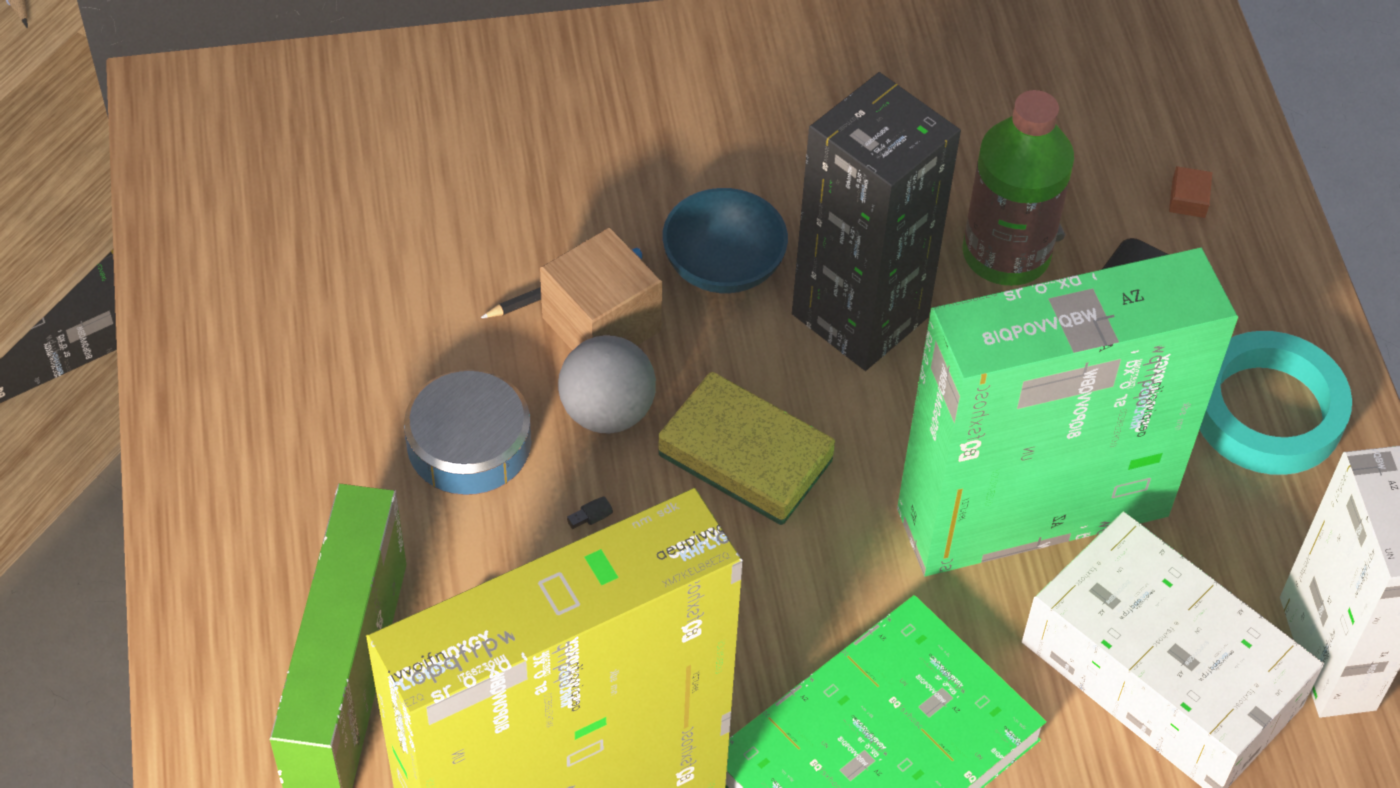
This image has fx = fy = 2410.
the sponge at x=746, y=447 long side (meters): 0.11
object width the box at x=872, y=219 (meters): 0.10
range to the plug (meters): 1.61
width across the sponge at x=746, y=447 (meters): 0.07
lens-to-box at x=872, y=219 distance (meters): 1.57
